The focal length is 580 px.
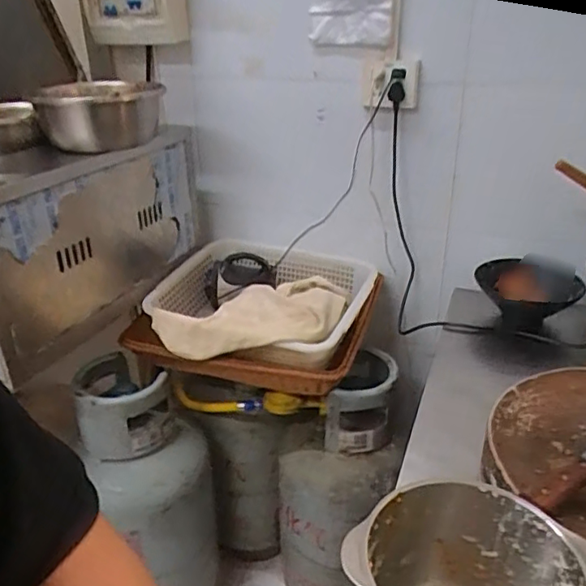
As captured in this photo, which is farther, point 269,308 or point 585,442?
point 269,308

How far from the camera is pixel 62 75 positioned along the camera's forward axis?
106.6cm

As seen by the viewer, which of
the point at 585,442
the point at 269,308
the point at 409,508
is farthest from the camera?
the point at 269,308

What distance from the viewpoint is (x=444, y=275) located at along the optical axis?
128.3 centimetres

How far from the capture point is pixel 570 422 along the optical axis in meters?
0.748

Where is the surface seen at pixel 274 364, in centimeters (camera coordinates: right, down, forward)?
(-3.3, 12.9, 105.3)

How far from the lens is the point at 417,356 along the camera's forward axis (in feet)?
4.422

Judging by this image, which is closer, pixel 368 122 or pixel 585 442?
pixel 585 442

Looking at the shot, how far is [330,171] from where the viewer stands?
3.901 ft

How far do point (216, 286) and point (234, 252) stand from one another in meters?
0.084

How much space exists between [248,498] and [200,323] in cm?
50.8

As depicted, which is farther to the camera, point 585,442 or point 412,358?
point 412,358

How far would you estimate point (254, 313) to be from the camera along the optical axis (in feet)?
3.620

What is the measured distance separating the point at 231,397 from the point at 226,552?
542 mm

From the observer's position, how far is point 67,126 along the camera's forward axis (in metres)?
0.971

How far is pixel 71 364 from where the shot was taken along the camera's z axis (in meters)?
1.173

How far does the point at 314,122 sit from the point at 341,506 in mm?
748

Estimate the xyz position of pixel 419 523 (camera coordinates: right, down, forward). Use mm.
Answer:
(128, 233, 586)

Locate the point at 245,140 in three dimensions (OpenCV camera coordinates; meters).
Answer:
(-0.104, -0.336, 1.269)

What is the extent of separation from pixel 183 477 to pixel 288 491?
0.213m

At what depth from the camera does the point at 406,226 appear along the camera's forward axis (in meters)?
1.221

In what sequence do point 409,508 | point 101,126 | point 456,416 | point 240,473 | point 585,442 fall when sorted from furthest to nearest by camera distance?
point 240,473, point 101,126, point 456,416, point 585,442, point 409,508

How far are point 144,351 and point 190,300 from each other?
0.147 metres
